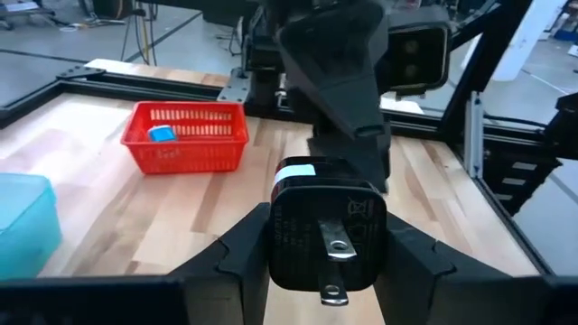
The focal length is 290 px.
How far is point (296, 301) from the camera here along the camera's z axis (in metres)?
0.287

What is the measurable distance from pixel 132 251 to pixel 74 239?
0.064 metres

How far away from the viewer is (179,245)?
31.7cm

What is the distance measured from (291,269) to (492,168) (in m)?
0.659

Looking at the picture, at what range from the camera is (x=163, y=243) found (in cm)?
31.6

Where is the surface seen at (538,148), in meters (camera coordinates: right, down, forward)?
(0.491, -0.035, 0.575)

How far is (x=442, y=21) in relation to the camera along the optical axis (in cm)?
18.1

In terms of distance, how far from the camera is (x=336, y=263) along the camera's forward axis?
8.0cm

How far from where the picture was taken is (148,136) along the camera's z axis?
425 millimetres

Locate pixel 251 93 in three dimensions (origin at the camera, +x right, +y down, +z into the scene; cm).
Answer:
(-7.6, -13.8, 55.4)

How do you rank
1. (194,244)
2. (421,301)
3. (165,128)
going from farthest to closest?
(165,128)
(194,244)
(421,301)

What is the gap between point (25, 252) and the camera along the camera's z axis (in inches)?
9.74

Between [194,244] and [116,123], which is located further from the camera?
[116,123]

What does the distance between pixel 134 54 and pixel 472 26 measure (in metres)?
3.130

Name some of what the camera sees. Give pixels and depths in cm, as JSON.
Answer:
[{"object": "black plug", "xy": [327, 237], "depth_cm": 8.0}]

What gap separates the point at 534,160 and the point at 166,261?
0.693 metres

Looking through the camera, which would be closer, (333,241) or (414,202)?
(333,241)

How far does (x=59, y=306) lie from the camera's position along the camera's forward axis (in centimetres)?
3.5
